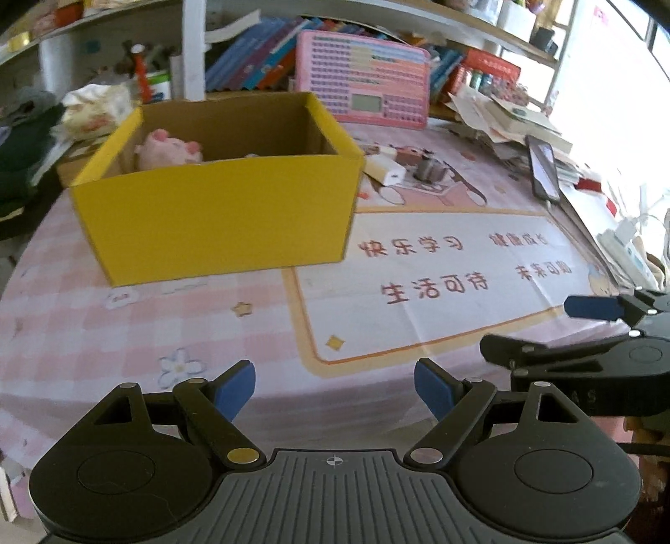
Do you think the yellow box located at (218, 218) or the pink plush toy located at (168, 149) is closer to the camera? Looks like the yellow box.
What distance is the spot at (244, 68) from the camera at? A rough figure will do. 22 in.
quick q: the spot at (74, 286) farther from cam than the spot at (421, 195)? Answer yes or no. no
